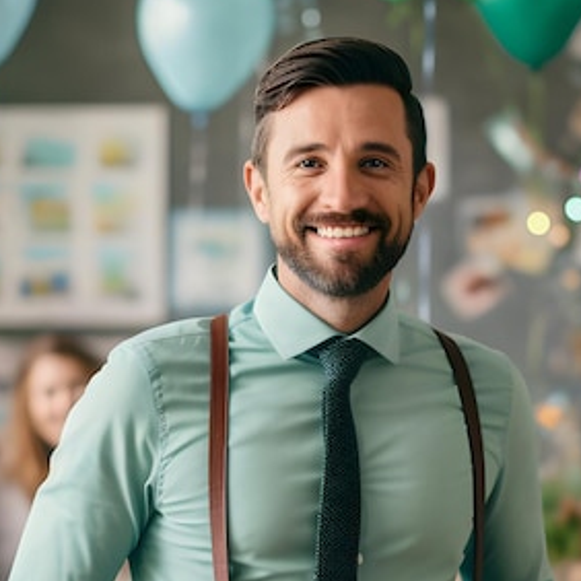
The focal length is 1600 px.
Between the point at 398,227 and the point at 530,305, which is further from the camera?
the point at 530,305

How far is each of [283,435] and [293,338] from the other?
95 millimetres

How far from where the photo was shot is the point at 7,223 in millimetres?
5107

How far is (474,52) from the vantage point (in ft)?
16.5

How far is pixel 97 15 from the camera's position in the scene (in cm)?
508

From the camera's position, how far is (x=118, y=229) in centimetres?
509

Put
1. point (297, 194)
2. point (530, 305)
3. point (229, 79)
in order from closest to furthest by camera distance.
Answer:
point (297, 194)
point (229, 79)
point (530, 305)

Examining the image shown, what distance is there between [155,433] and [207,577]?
141 mm

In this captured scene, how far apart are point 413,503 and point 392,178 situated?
1.02 feet

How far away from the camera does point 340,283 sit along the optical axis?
148 cm

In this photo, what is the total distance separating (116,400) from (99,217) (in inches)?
145

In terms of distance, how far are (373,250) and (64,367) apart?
88.4 inches

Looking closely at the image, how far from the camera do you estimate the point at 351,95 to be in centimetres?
149

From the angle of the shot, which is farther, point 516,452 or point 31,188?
point 31,188

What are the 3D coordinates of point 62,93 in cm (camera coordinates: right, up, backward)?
(-71, 61, -509)

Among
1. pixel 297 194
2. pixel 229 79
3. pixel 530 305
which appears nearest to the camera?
pixel 297 194

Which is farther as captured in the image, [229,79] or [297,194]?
[229,79]

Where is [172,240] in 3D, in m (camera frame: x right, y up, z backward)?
(-0.37, 0.16, -5.07)

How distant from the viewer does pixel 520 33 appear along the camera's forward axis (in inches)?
139

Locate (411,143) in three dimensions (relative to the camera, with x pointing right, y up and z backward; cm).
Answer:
(12, 14, -153)

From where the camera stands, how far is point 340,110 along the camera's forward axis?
1482mm

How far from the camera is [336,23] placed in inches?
199

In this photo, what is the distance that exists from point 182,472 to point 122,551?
0.29 feet
